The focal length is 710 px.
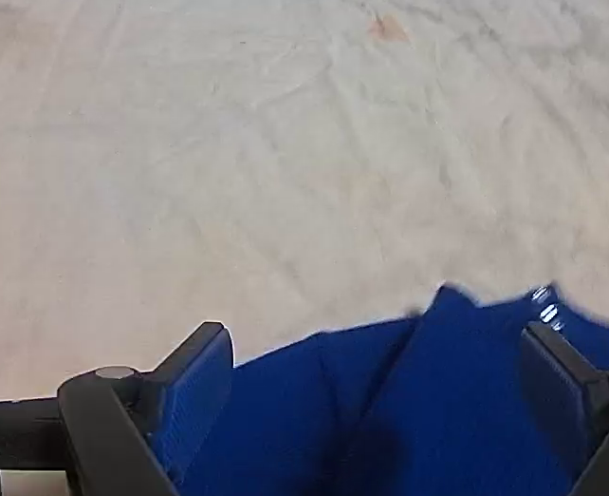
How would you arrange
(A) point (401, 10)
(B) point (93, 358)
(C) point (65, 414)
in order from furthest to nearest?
(A) point (401, 10) > (B) point (93, 358) > (C) point (65, 414)

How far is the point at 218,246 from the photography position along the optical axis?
0.260 metres

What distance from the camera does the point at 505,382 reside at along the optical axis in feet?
0.777

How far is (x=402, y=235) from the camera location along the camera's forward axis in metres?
0.279

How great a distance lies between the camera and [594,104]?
14.42 inches

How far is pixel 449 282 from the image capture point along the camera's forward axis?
26.6 centimetres

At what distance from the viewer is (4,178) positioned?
0.260 m

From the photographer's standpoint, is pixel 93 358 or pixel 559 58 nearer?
pixel 93 358

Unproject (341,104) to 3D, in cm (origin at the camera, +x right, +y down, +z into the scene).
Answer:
(1.7, -6.7, 32.6)

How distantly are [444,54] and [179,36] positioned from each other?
5.57 inches

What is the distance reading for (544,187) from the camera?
313 mm

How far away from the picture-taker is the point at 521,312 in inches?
10.19

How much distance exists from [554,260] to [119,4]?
24.9 centimetres

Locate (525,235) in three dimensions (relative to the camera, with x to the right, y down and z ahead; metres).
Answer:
(0.094, -0.004, 0.291)

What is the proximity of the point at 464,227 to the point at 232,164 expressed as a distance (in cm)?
9.9

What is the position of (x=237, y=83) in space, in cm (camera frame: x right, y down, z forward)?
(-3.2, -7.6, 32.2)

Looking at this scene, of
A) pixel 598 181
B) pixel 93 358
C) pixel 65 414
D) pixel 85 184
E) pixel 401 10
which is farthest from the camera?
pixel 401 10

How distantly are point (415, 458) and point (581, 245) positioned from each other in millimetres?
135

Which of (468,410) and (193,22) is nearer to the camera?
(468,410)

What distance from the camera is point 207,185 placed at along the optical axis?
27.8cm

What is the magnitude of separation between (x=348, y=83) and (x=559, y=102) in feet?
0.389

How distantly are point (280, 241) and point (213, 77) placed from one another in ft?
0.326

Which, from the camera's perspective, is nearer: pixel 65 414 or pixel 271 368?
pixel 65 414
